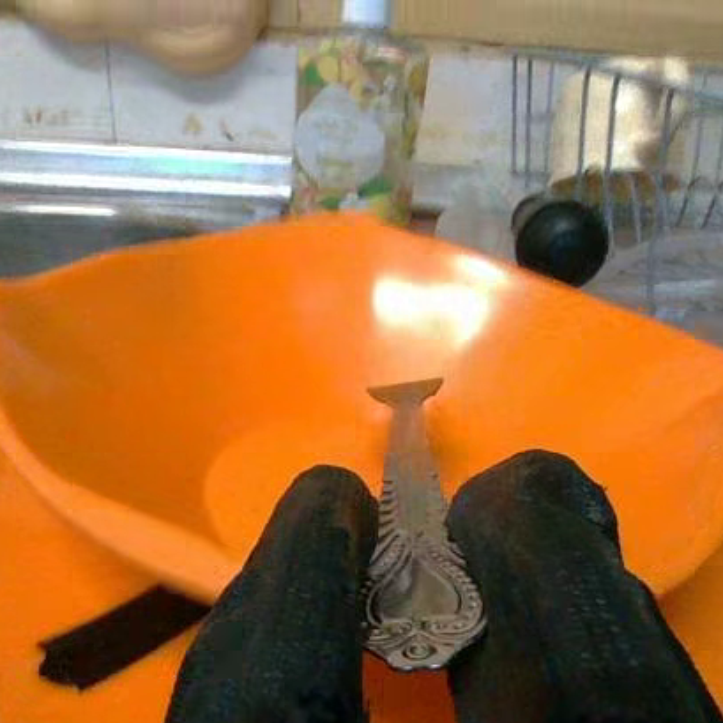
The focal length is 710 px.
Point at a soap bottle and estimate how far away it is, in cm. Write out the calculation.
Pixel: (361, 78)
Edge pixels: (297, 102), (419, 114)
Apparent size = sqrt((419 - 297)^2 + (114 - 102)^2) = 123 px
Real size ≈ 7.5 cm
Distance from the camera = focal length * real size / apparent size = 710 * 7.5 / 123 = 43.3 cm
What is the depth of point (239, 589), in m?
0.07
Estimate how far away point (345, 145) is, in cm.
43.3
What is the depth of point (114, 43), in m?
0.52
